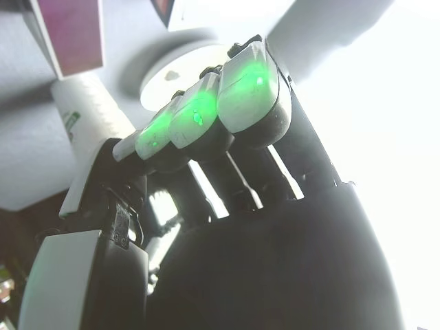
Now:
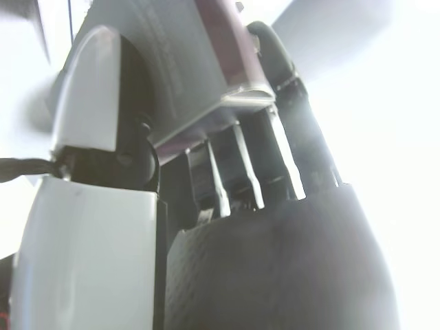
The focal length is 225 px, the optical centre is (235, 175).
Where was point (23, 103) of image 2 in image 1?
[122, 67]
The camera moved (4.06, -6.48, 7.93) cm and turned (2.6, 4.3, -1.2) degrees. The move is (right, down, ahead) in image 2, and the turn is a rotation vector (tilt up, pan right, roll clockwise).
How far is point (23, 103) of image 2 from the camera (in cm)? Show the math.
Same point in image 1: (122, 67)
Lens distortion: small
Without the rotation = (122, 67) rotated by (-2.6, -4.3, 1.2) degrees = (105, 73)
Disparity in x = 105 - 23 = 82 px
Pixels from centre = 105 - 235 = -130 px
Depth = (focal length × move right - pixels from centre × move ahead) / disparity = (225 × 4.06 - (-130) × 7.93) / 82 = (913.5 - (-1030.9)) / 82 = 1944.4 / 82 = 23.7 cm
